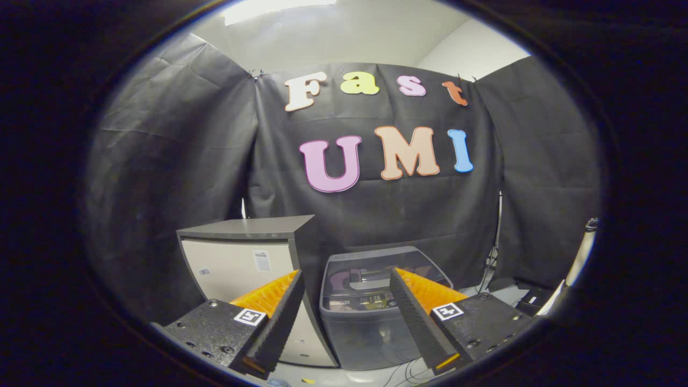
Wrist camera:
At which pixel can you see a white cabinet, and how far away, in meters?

x=236, y=263, 0.343 metres

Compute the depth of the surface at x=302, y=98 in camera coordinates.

0.801 metres

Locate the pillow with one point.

Can't see any pillow

